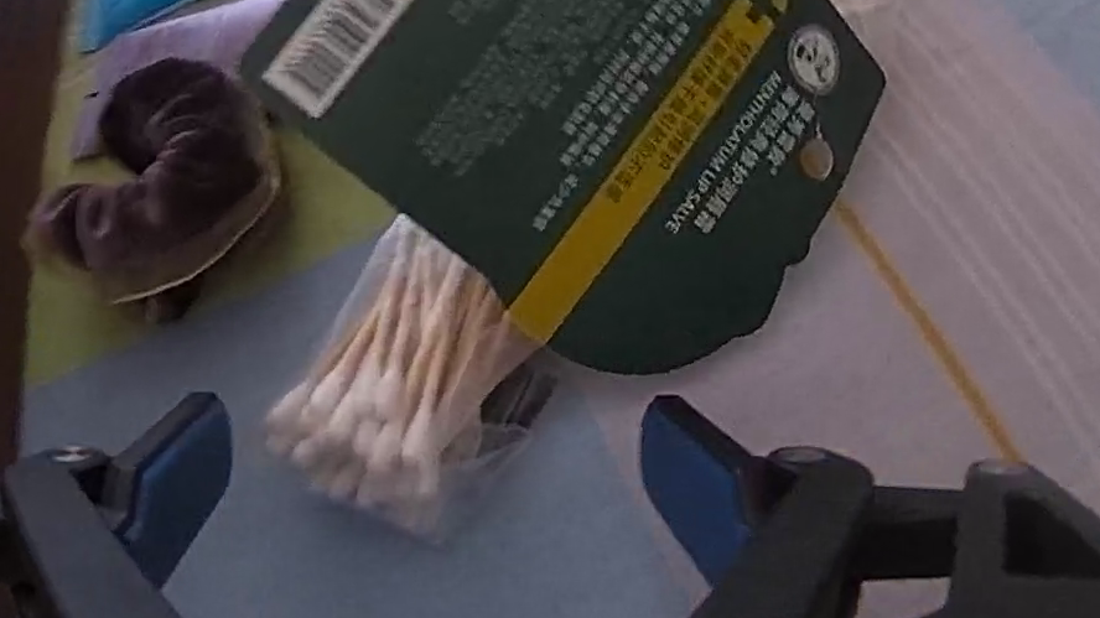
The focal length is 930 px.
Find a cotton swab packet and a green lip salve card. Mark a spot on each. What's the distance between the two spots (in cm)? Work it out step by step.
Cotton swab packet: at (392, 389), depth ≈ 16.3 cm
Green lip salve card: at (579, 89), depth ≈ 17.1 cm
Gap in the image plane ≈ 6.4 cm
Depth gap = 17.1 - 16.3 = 0.8 cm
Distance = sqrt(gap in the image plane^2 + depth gap^2) = sqrt(6.4^2 + 0.8^2) = 6.4 cm
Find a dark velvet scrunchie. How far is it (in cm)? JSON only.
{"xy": [167, 165], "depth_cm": 18.8}
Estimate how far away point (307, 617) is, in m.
0.169
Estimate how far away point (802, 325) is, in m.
0.178
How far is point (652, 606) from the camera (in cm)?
15.6
